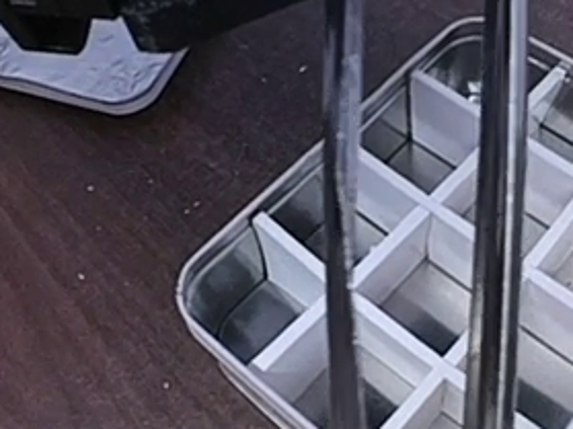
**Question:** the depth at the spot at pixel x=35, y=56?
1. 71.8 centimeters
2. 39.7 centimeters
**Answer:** 2

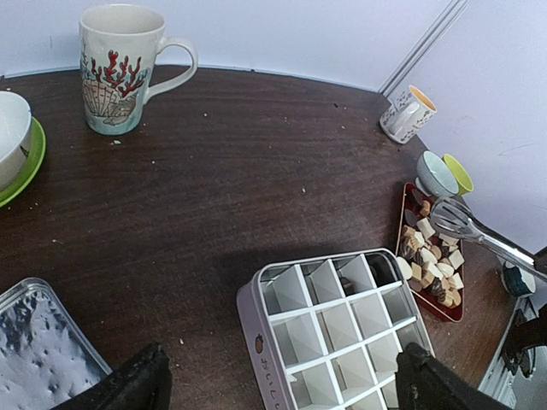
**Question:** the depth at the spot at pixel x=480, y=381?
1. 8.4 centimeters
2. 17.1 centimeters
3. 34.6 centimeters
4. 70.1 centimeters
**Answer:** 3

